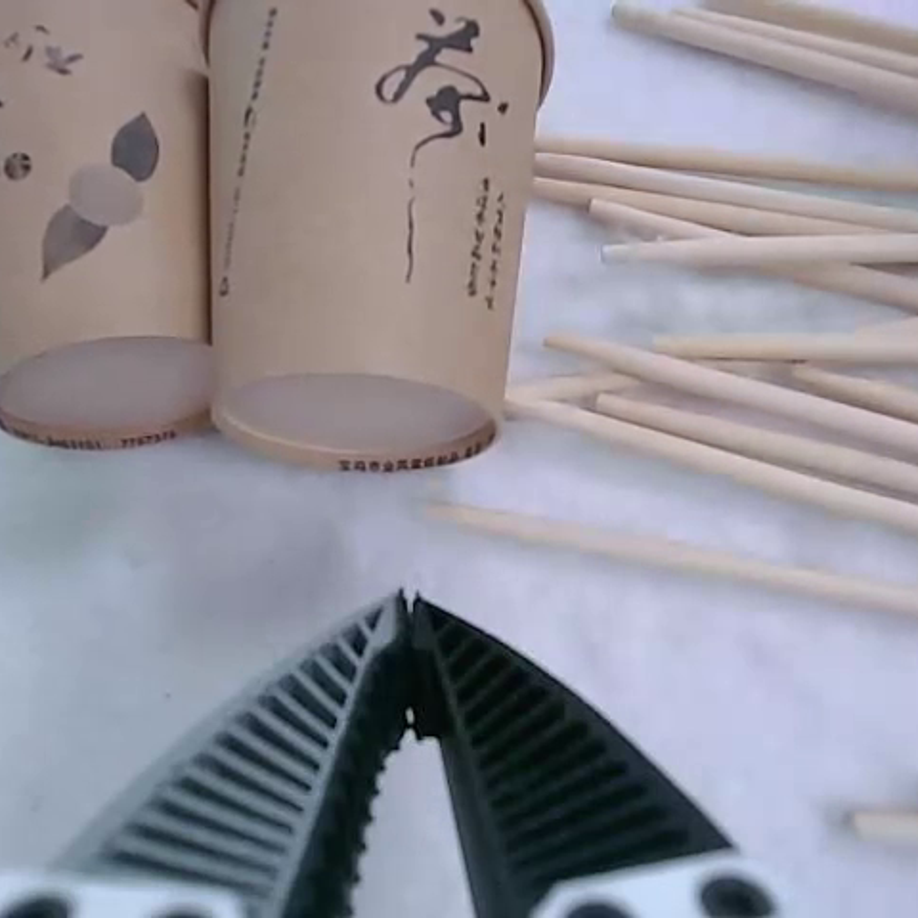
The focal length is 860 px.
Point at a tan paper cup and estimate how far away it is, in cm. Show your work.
Location: (373, 119)
Endpoints: (213, 236), (521, 236)
Apparent size = 521 - 213 = 308 px
Actual size ≈ 5.7 cm
Depth = focal length · actual size / apparent size = 860 · 5.7 / 308 = 15.9 cm
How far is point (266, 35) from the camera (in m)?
0.156
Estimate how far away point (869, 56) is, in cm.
20.9
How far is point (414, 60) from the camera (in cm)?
15.2
